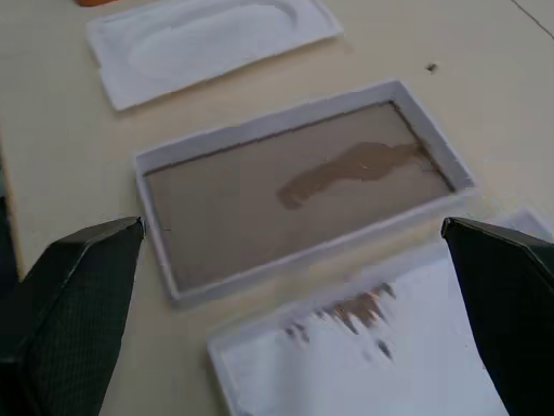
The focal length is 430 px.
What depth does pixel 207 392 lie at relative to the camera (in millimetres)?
215

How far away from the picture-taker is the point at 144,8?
379 mm

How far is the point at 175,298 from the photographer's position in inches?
9.34

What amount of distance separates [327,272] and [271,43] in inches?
8.17

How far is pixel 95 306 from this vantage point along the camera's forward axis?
71 mm

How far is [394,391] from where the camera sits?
215 mm

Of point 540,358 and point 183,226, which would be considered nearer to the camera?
point 540,358

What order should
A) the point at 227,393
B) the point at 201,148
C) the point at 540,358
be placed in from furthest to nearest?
the point at 201,148 → the point at 227,393 → the point at 540,358

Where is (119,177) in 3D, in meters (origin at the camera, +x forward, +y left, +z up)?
(0.284, 0.105, 0.021)

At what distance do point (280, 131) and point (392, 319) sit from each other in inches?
5.89

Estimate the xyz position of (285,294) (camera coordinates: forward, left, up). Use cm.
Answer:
(24.3, -0.5, -4.9)

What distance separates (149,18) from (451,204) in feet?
0.96

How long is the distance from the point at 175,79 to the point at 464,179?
0.23 meters

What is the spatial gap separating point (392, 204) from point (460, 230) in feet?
0.59

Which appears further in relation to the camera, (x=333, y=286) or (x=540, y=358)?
(x=333, y=286)

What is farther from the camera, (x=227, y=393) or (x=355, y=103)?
(x=355, y=103)

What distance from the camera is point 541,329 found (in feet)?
0.22

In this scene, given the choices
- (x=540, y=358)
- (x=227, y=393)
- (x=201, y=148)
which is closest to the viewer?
(x=540, y=358)

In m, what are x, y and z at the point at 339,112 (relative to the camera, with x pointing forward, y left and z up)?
(0.319, -0.046, 0.071)

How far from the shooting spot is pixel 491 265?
8.1 centimetres

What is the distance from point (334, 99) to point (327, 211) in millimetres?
93

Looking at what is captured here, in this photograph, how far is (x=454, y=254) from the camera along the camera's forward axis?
9.8 cm

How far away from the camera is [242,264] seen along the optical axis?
0.812ft
